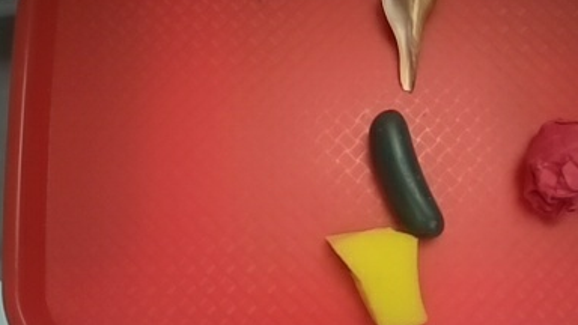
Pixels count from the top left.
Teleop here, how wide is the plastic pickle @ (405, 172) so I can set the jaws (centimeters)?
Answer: about 2.4 cm
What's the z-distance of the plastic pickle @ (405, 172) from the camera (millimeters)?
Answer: about 260 mm
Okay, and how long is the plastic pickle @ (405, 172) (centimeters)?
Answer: about 7.0 cm
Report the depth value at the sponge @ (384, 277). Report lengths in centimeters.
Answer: about 24.9 cm
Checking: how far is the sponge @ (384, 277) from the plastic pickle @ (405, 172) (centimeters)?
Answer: about 5.6 cm
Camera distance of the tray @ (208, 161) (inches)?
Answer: about 11.1 in
